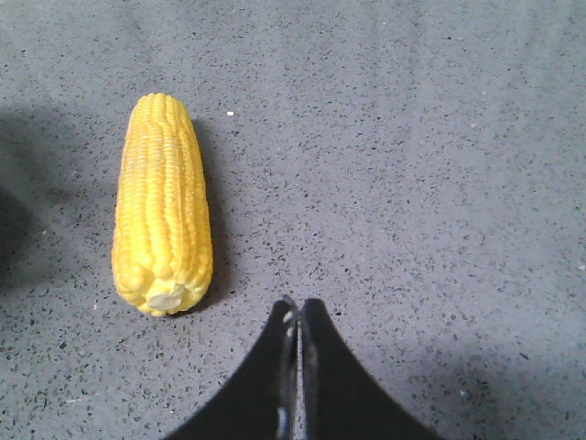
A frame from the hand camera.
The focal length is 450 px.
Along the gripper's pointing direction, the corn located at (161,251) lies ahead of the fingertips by 9.9 cm.
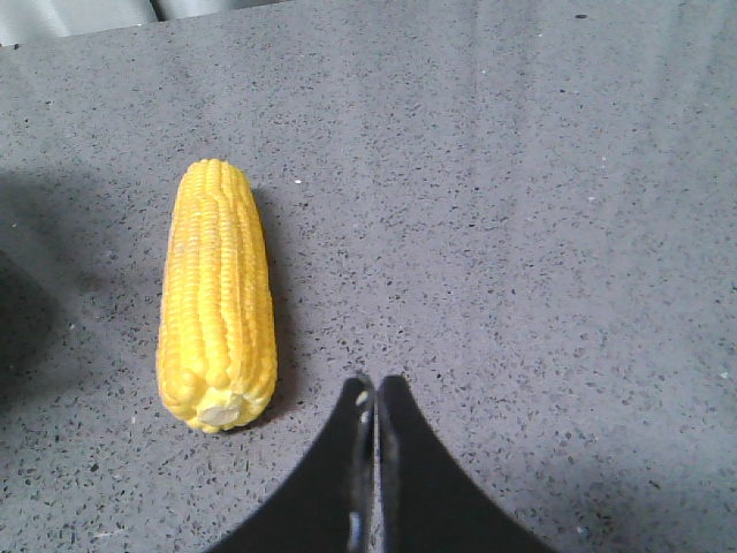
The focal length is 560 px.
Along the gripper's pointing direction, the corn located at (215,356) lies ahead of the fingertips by 10.2 cm.
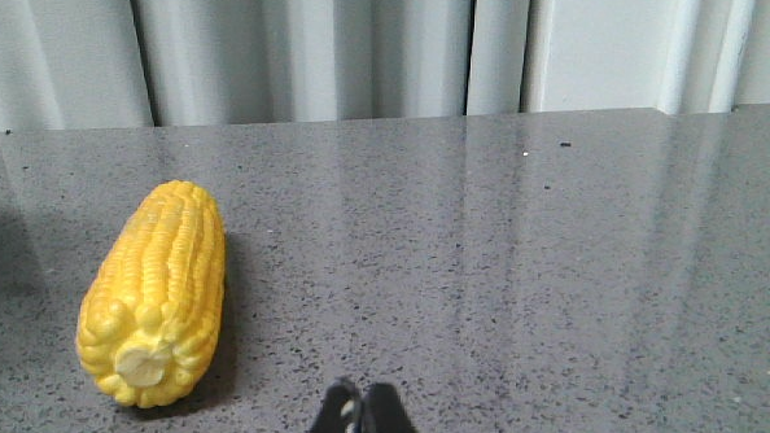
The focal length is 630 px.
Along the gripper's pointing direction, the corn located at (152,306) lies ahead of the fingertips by 10.2 cm.
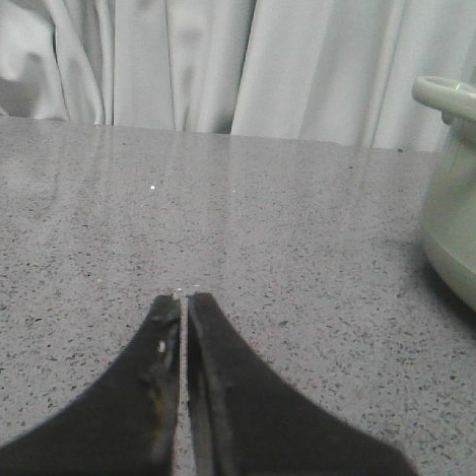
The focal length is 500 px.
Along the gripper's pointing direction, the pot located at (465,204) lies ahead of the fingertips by 15.0 cm.
